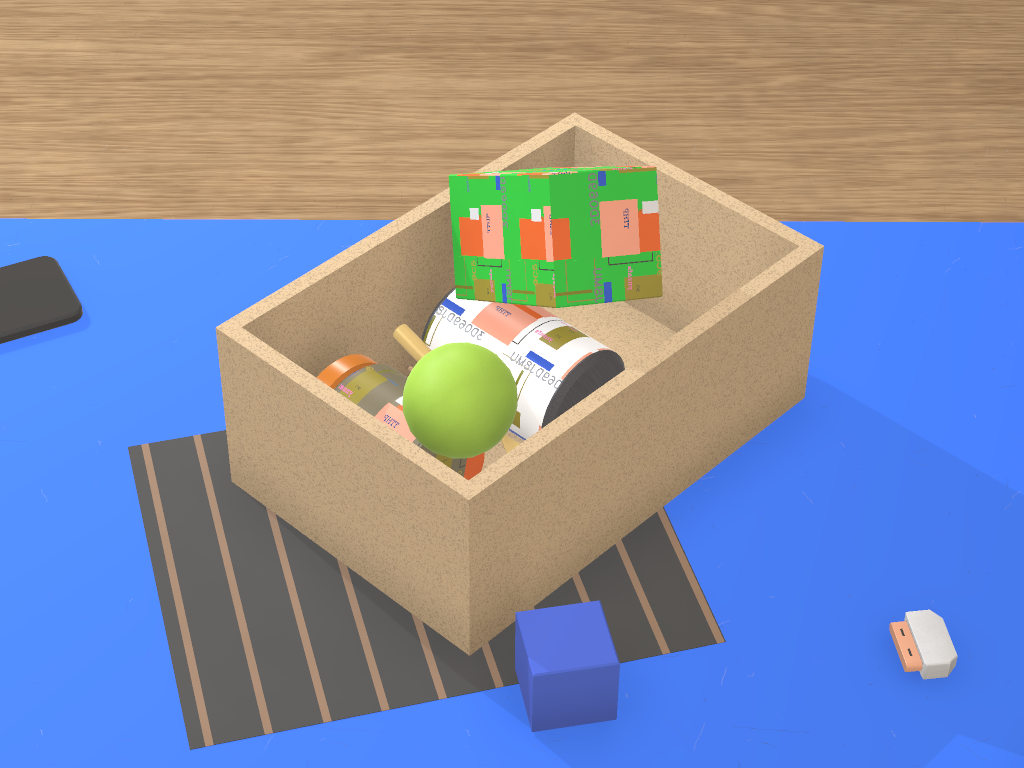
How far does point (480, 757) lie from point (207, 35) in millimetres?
1816

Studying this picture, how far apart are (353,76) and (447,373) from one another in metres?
1.617

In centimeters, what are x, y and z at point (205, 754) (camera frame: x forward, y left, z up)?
(115.8, 16.2, -19.6)

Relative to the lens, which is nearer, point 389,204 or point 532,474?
point 532,474

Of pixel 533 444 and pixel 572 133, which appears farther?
pixel 572 133

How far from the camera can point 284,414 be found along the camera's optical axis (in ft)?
4.026

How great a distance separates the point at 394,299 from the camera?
133.2cm

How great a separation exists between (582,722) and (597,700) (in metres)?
0.018

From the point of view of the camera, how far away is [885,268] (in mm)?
1476

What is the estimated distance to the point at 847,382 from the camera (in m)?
1.387

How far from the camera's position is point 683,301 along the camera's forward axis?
1397 millimetres

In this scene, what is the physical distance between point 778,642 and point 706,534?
3.59 inches

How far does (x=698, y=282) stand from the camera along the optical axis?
1378 mm

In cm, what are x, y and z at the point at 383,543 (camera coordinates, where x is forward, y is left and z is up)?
(121.8, 7.1, -8.9)

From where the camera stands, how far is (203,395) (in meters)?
1.373

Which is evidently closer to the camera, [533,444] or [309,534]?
[533,444]

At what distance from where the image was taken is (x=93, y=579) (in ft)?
4.110
